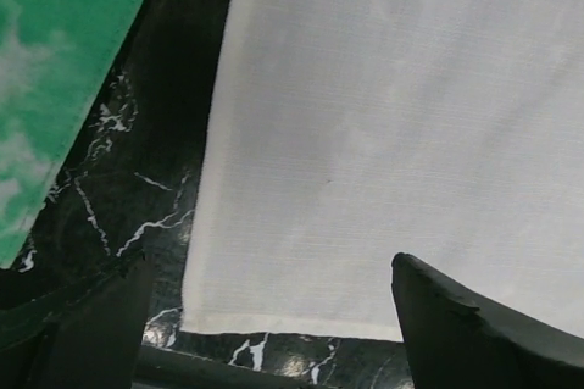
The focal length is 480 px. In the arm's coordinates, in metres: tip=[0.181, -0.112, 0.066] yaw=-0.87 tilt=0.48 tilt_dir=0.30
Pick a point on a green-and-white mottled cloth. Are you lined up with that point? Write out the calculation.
Green-and-white mottled cloth: at (15, 1)
Going straight down, the gripper lands at: (249, 194)
Error right in the image ~ -0.072 m
Error up in the image ~ 0.076 m
Image right, in the arm's axes = (cos(yaw), sin(yaw)) = (cos(-0.87), sin(-0.87)) = (0.645, -0.764)
Image up, in the arm's axes = (-sin(yaw), cos(yaw)) = (0.764, 0.645)
Move = error right * image right + error up * image up = -0.072 * (0.645, -0.764) + 0.076 * (0.764, 0.645) = (0.012, 0.104) m
Target = tip + move = (0.181, -0.112) + (0.012, 0.104) = (0.193, -0.008) m
Distance to move = sqrt(0.012**2 + 0.104**2) = 0.105 m
Lined up (within 0.02 m)? 0.105 >= 0.02, so no
